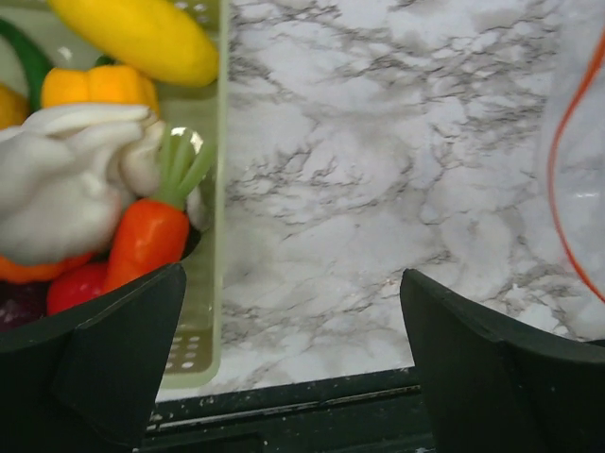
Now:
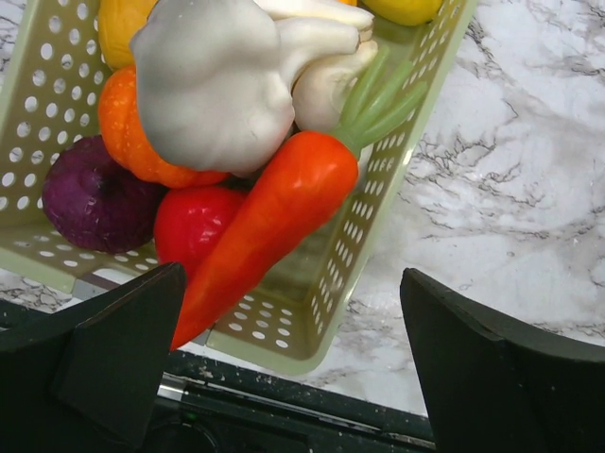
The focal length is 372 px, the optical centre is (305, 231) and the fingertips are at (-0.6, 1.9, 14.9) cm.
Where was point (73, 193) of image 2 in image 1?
out of view
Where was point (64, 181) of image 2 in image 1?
out of view
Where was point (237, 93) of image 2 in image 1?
[64, 197]
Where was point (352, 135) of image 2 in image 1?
[169, 193]
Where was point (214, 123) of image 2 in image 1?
[51, 225]
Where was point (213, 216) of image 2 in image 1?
[91, 288]
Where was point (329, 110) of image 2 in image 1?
[151, 178]
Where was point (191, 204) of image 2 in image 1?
[70, 286]
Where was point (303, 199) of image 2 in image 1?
[146, 253]
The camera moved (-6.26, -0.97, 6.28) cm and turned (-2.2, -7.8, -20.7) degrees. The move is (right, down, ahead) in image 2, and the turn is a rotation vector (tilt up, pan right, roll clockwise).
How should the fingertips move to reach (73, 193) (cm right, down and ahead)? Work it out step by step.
Same point in image 1: out of view, so can't triangulate
Depth ≈ 21.1 cm
Right of the camera ≈ -13.3 cm
Down from the camera ≈ -2.1 cm
From the fingertips = (right, down, depth) − fingertips = (-13.3, -2.1, 21.1) − (-0.6, 1.9, 14.9) = (-12.7, -4.0, 6.2) cm
If I closed now, would that point be between the fingertips? no
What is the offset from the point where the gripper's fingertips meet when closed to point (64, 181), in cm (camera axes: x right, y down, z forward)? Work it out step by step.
Same point in image 1: out of view, so can't triangulate
Depth ≈ 21.2 cm
Right of the camera ≈ -13.9 cm
Down from the camera ≈ -2.9 cm
From the fingertips = (right, down, depth) − fingertips = (-13.9, -2.9, 21.2) − (-0.6, 1.9, 14.9) = (-13.3, -4.8, 6.3) cm
If I closed now, would that point be between the fingertips? no
